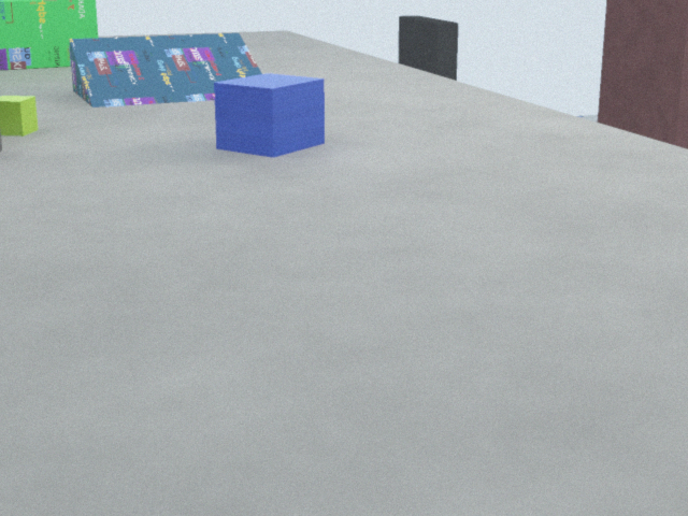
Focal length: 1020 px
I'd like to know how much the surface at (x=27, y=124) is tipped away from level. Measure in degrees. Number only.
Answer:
89
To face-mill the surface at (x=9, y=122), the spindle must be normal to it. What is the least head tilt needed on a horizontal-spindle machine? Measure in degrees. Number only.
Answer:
0
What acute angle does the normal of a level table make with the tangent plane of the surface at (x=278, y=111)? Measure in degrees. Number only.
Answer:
0
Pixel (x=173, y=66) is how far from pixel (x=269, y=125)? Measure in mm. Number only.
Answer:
249
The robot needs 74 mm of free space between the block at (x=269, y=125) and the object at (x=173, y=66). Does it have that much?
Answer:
yes
